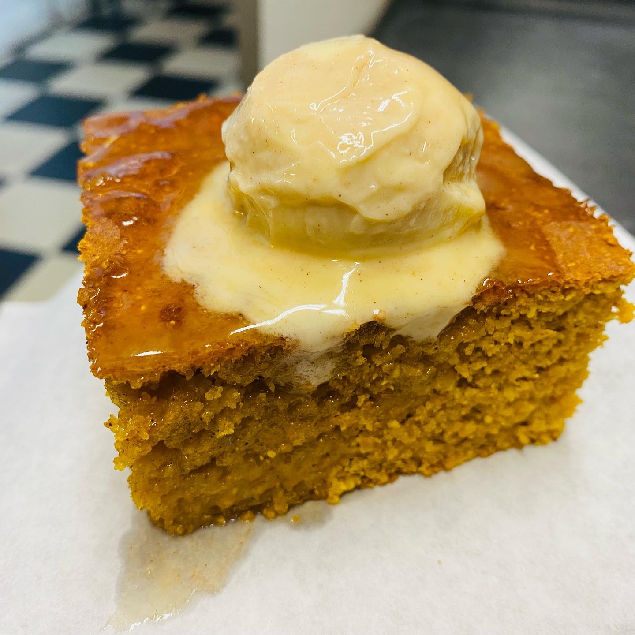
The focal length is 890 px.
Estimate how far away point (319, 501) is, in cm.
140.7
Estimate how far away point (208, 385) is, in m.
1.227
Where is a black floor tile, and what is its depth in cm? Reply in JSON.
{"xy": [54, 110], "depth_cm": 304.2}
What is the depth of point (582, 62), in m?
3.232
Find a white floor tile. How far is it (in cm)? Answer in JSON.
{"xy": [100, 79], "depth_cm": 328.6}
